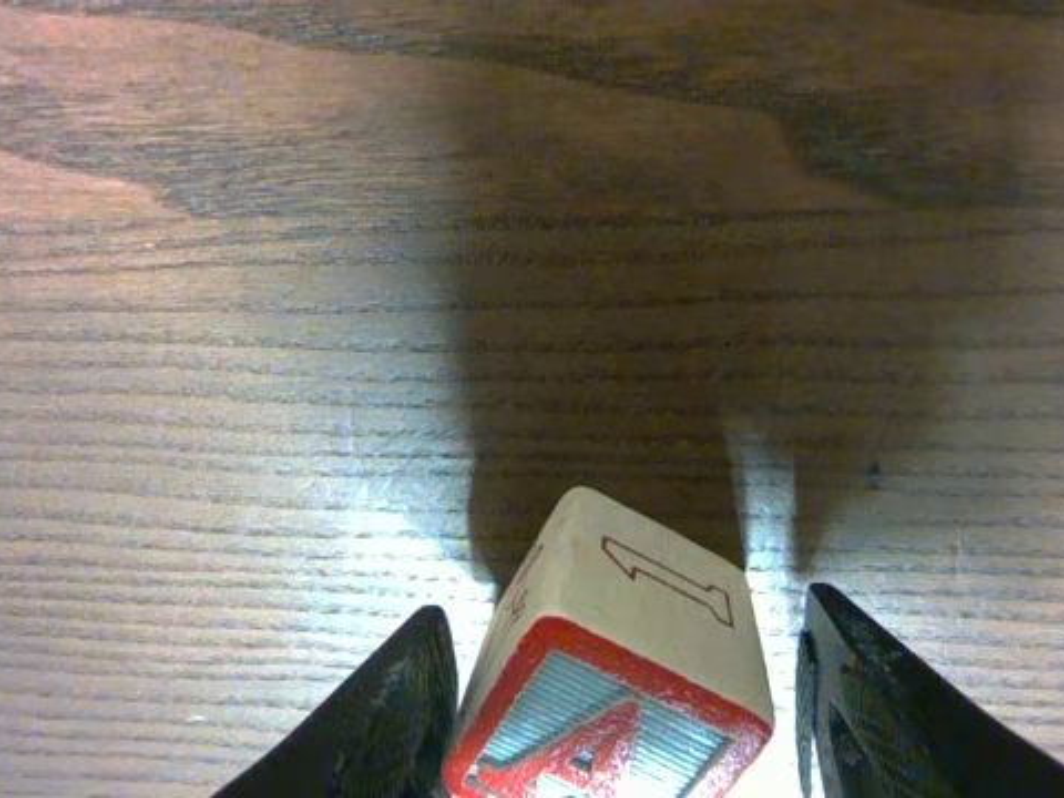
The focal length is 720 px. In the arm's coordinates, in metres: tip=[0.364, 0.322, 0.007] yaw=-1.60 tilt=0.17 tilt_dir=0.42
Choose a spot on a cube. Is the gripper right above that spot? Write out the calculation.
Cube: pixel (619, 706)
Spot straight below the gripper: (607, 659)
Error right in the picture ≈ 0.002 m
Error up in the picture ≈ 0.002 m
Picture right, in the arm's axes = (cos(yaw), sin(yaw)) = (cos(-1.60), sin(-1.60)) = (-0.029, -1.000)
Picture up, in the arm's axes = (-sin(yaw), cos(yaw)) = (1.000, -0.029)
Move = error right × picture right + error up × picture up = 0.002 × (-0.029, -1.000) + 0.002 × (1.000, -0.029) = (0.002, -0.002) m
Goal = tip + move = (0.364, 0.322) + (0.002, -0.002) = (0.366, 0.320) m
Distance to move = √(0.002² + (-0.002)²) = 0.003 m
Lined up (within 0.02 m)? 0.003 < 0.02, so yes
